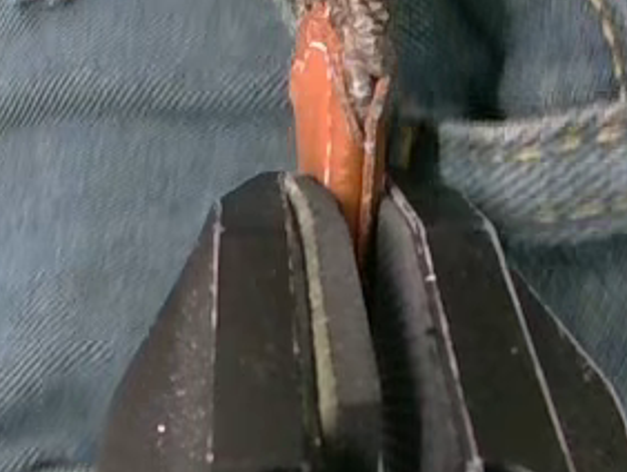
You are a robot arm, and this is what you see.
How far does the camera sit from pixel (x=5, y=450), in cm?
12.7
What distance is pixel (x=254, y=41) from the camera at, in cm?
11.4
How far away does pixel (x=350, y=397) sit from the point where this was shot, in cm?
6.4
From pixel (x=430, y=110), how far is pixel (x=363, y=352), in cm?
3.8
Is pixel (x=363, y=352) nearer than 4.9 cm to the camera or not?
No.
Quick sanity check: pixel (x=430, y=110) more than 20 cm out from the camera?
No.
